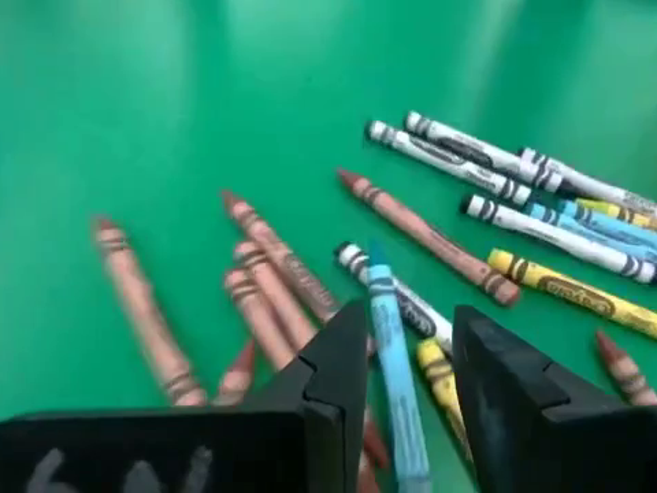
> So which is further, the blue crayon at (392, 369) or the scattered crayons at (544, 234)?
the scattered crayons
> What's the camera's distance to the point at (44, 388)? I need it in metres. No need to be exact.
0.14 metres
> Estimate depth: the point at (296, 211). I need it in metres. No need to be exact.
0.18 metres
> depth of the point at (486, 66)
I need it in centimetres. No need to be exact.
25 centimetres
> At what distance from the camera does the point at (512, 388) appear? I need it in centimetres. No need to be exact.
6 centimetres
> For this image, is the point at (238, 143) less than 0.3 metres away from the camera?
yes
